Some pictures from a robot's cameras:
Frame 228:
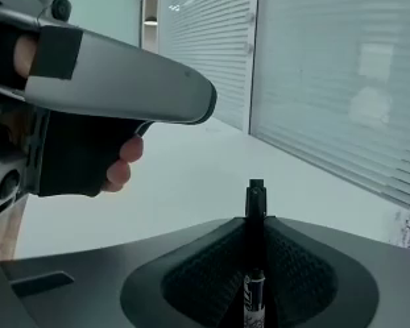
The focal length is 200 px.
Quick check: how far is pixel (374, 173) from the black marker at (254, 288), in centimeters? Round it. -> Around 40 cm
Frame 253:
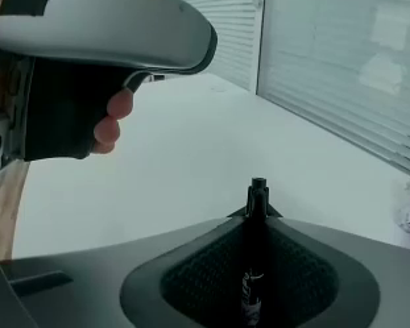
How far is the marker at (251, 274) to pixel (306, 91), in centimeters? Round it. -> Around 46 cm
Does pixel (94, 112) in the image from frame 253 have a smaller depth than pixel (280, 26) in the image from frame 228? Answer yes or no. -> Yes
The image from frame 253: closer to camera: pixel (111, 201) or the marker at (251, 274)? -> The marker at (251, 274)
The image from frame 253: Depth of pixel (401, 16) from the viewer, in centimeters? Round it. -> Around 16 cm
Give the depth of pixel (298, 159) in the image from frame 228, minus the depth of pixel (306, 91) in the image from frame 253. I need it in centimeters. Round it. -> 7 cm
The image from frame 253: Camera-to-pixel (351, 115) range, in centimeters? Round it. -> Around 34 cm
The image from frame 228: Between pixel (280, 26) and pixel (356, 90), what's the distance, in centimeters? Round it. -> Around 28 cm
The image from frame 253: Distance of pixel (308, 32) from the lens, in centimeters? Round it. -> Around 35 cm
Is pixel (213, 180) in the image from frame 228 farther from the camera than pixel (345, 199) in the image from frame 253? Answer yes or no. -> Yes
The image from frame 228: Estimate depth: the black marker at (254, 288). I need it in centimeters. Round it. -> Around 11 cm
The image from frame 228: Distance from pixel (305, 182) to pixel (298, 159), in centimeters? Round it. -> Around 11 cm
